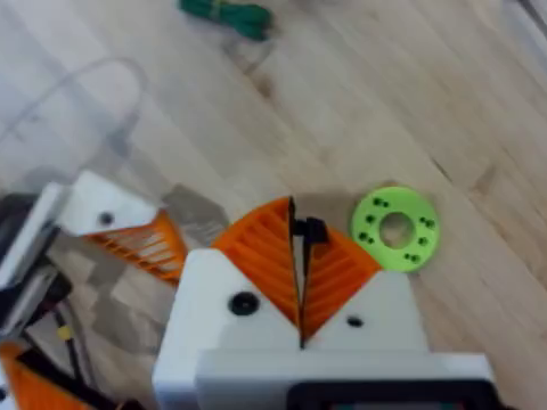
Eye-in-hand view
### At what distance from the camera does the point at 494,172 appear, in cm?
42.8 centimetres

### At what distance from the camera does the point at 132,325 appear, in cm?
45.0 centimetres

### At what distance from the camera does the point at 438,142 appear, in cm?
43.0 centimetres

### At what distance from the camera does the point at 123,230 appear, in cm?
27.1 centimetres

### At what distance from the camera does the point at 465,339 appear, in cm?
43.2 centimetres

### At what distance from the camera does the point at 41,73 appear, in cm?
45.1 centimetres

